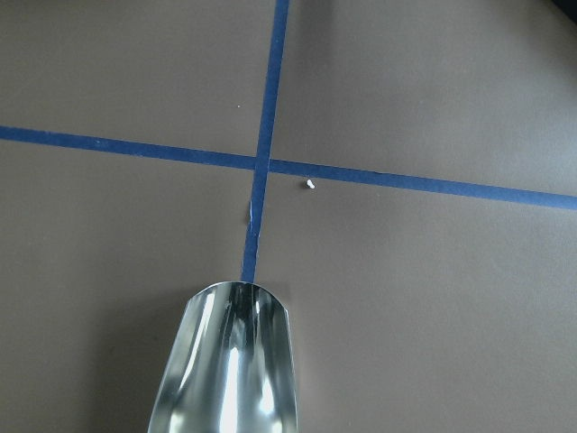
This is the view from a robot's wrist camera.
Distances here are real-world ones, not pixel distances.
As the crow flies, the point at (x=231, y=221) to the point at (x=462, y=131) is 19.1cm.
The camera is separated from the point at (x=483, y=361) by 31.8cm.
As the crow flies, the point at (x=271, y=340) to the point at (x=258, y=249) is 6.7cm.
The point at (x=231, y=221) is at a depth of 31.5cm.
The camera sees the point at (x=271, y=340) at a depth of 30.4cm.
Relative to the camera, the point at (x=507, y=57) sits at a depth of 32.7cm.
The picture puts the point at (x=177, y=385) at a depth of 28.5cm.
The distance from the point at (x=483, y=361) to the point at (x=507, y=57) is 23.7cm.
